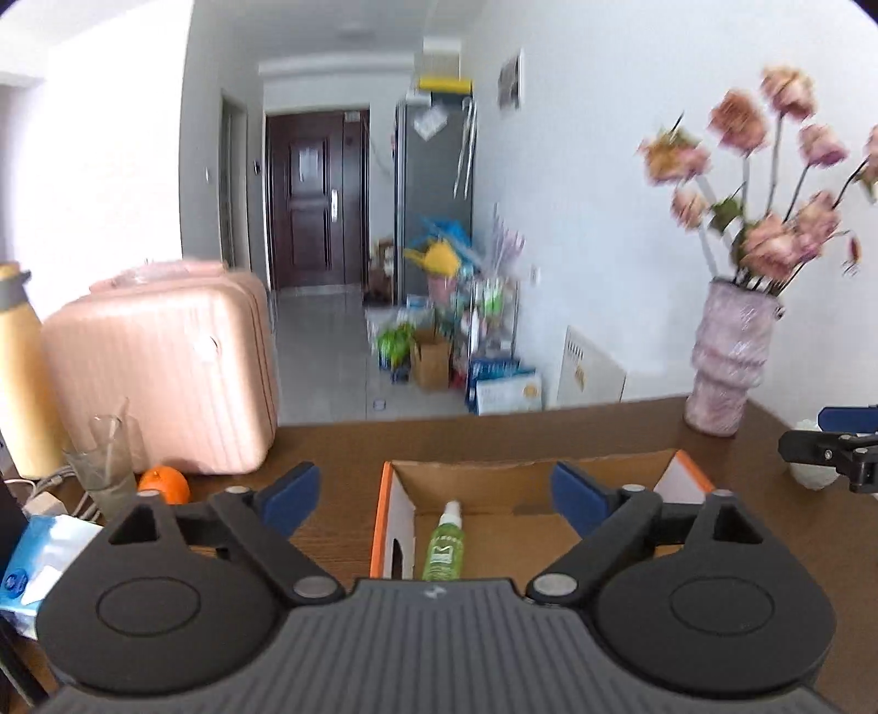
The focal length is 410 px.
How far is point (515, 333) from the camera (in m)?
2.128
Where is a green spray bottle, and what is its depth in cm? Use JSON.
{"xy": [443, 544], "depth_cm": 34.3}
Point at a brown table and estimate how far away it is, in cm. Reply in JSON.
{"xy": [341, 445], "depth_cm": 53.3}
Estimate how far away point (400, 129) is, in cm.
254.4
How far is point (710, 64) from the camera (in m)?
0.597
